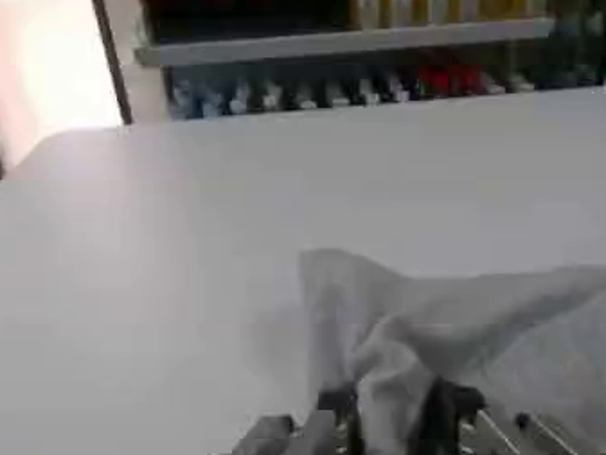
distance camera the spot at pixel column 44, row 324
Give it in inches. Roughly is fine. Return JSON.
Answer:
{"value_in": 12}
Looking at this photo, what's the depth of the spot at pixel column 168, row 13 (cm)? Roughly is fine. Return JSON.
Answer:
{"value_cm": 127}
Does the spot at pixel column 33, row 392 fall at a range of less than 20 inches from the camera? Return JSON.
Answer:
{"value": true}
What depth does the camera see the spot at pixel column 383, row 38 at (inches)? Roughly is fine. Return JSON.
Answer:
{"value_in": 49}
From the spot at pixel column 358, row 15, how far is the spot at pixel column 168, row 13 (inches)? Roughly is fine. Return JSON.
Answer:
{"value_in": 15}
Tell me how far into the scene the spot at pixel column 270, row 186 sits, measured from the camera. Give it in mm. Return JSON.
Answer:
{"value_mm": 440}
